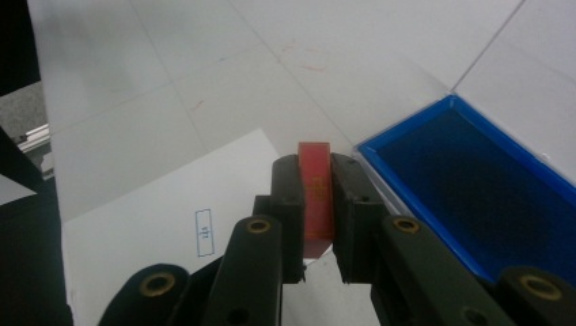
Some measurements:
Input: Need to know the nearer one: the red stamp seen at (314, 189) or the point at (113, 101). Answer in a sentence.
Output: The red stamp seen at (314, 189) is nearer the lens.
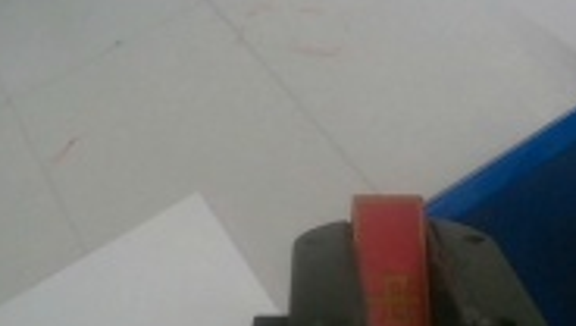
Input: Need to know the nearer one: the point at (543, 261) or the point at (95, 236). Answer in a sentence.
Output: The point at (543, 261) is nearer the lens.
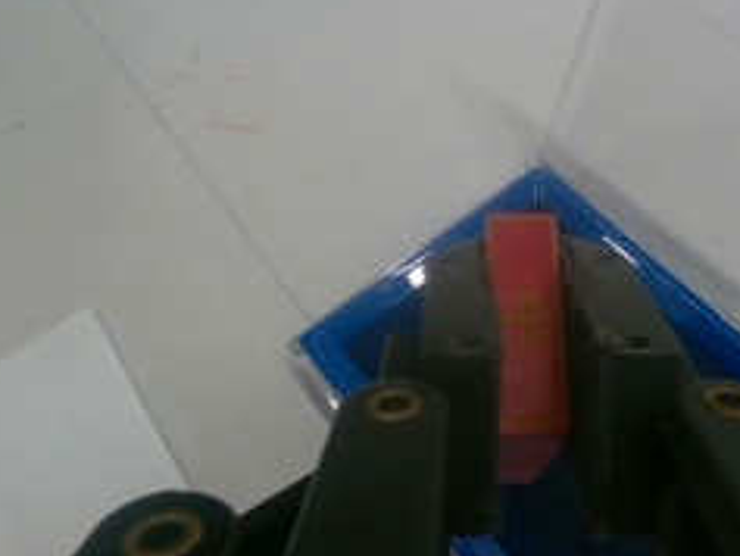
Input: Need to know the nearer one: the point at (632, 182) or the point at (463, 342). Answer in a sentence.
Output: The point at (463, 342) is nearer the lens.
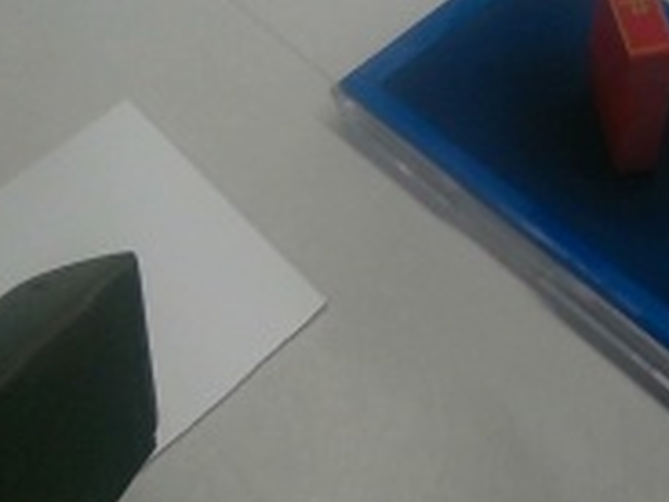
Input: Need to know the nearer one: the point at (521, 89) or the small red block seen at (630, 56). Answer in a sentence.
Output: The small red block seen at (630, 56) is nearer the lens.
